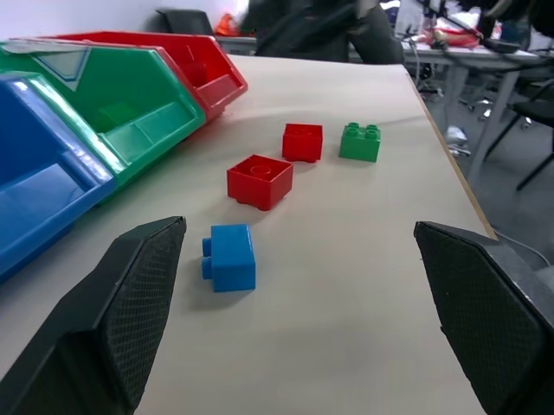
[request] 2 centimeters of clearance, enough for the red block seen at <260, 181>? Reply YES or NO.
[reply] NO
[request] Determine the physical width of the green block seen at <360, 142>.
[reply] I'd say 3.2 centimeters.
[request] Please report the distance between the lens and the green block seen at <360, 142>.
[reply] Somewhere near 28.8 centimeters.
